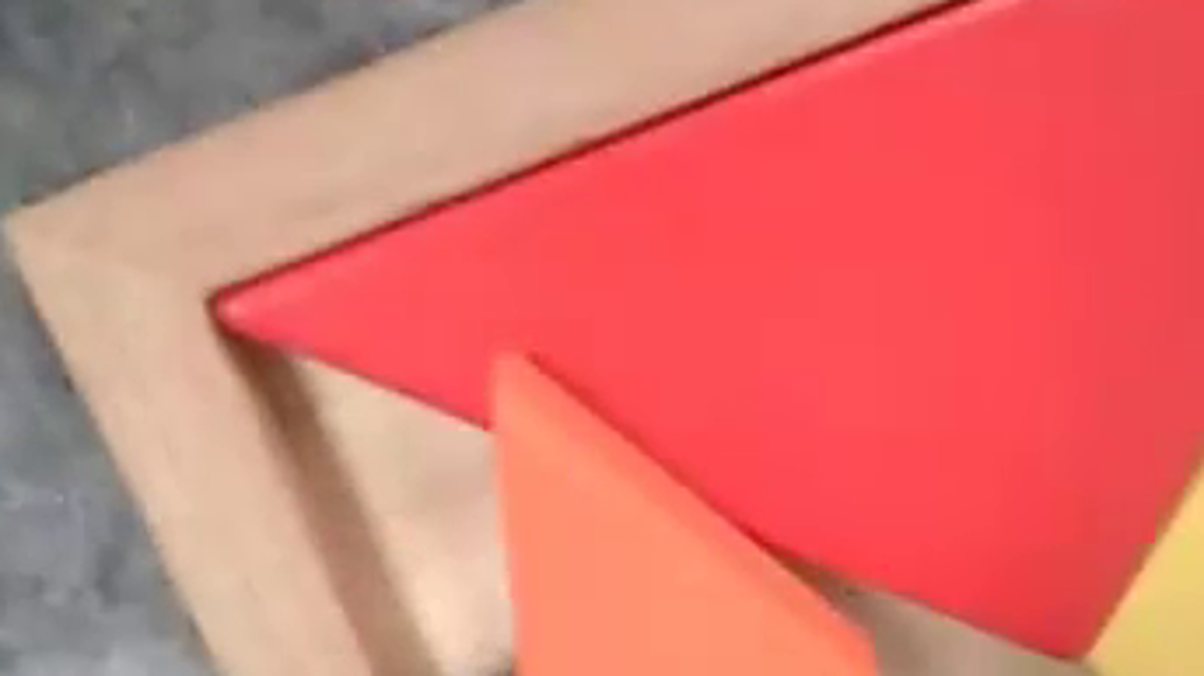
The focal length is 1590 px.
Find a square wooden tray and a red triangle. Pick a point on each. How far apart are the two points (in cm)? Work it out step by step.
Square wooden tray: pixel (320, 506), depth ≈ 11.7 cm
Red triangle: pixel (932, 295), depth ≈ 11.5 cm
Gap in the image plane ≈ 4.7 cm
Depth gap = 11.7 − 11.5 = 0.2 cm
Total distance = √(gap in the image plane² + depth gap²) = √(4.7² + 0.2²) = 4.7 cm
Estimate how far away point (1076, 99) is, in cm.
11.2
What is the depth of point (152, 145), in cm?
11.5
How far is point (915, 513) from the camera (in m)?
0.120
